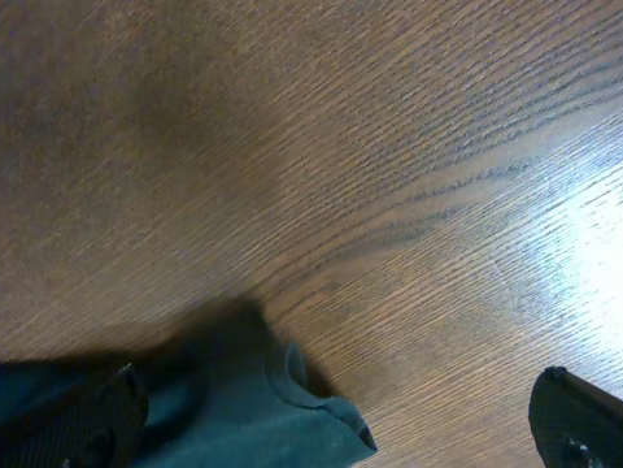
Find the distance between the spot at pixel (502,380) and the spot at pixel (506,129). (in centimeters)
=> 12
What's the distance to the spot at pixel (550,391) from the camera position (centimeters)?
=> 8
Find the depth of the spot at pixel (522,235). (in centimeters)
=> 18
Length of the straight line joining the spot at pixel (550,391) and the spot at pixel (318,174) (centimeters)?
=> 12
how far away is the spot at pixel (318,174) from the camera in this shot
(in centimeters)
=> 18
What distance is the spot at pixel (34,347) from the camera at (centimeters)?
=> 22
